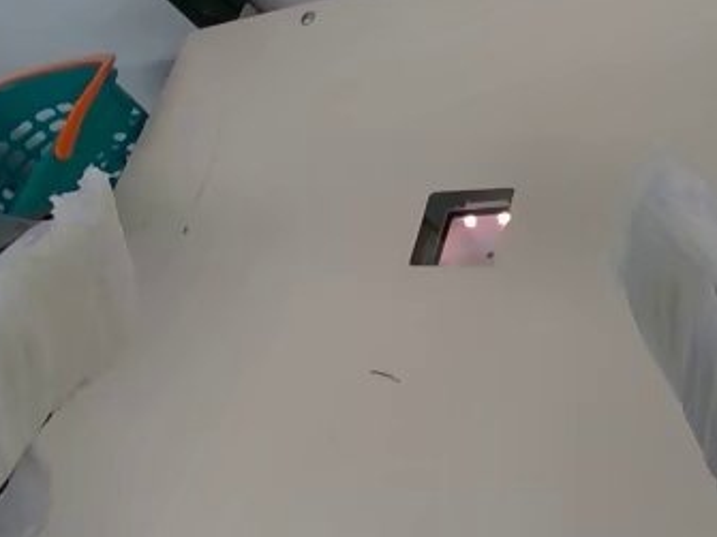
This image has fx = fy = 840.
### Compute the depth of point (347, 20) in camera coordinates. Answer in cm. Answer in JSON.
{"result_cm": 68.0}

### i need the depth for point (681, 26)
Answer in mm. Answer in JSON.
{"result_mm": 469}

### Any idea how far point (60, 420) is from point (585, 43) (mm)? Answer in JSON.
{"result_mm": 469}

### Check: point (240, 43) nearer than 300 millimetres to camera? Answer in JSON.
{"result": false}

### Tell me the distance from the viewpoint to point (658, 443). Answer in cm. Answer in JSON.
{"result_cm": 37.4}

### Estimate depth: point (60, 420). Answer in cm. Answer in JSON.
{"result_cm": 65.8}

